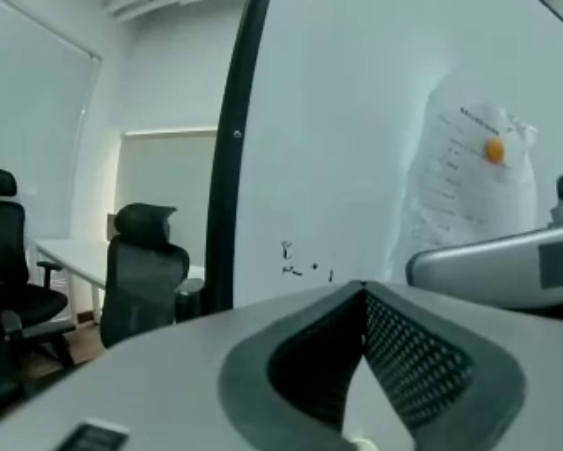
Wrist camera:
camera to the surface at (176, 0) distance pls
Give it in m. Answer in JSON.
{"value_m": 1.948}
How far is the surface at (352, 270) from me, looking through this camera? Give it in m. Answer in JSON.
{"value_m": 0.211}
which one closer to camera, the surface at (213, 103) or the surface at (419, 84)? Answer in JSON.
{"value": "surface at (419, 84)"}
camera to the surface at (379, 205) distance pls
Give it in m. Answer in JSON.
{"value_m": 0.208}
how far the surface at (223, 141) from the surface at (213, 103)
Give it in m. Answer in JSON.
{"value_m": 2.395}
So is the surface at (381, 188) further from the camera than 0.4m, would you say? Answer in JSON.
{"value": false}
